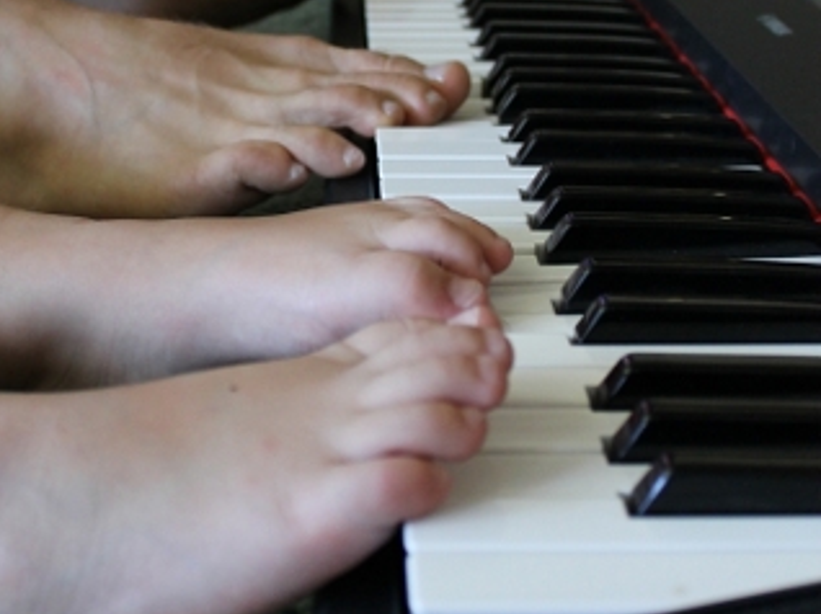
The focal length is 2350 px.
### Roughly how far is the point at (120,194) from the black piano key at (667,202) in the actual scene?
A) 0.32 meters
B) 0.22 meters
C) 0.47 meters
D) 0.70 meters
B)

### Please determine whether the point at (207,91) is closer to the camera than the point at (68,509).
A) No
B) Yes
A)

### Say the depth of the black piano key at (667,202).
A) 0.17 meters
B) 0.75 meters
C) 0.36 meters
B)

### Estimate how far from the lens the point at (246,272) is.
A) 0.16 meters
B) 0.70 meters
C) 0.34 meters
B)

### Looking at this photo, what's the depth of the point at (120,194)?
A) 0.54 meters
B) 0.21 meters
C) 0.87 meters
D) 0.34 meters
C)

